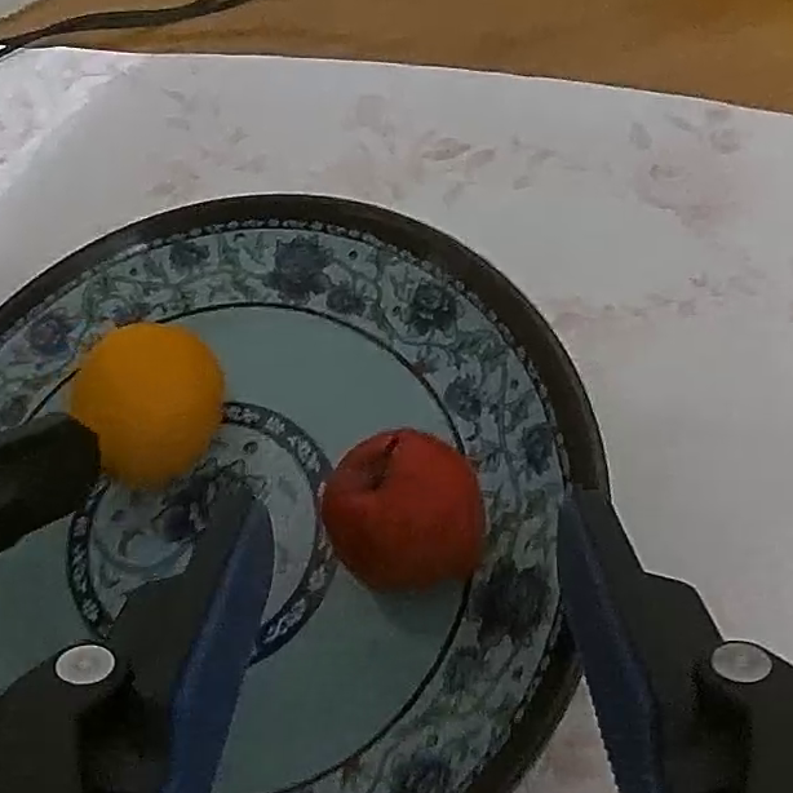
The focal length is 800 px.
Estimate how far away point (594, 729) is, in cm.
13.3
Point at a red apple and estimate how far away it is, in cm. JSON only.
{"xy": [406, 522], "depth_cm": 13.5}
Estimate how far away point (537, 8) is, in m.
0.288
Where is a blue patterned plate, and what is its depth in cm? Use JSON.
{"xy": [391, 720], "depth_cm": 13.6}
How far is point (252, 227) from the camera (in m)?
0.208
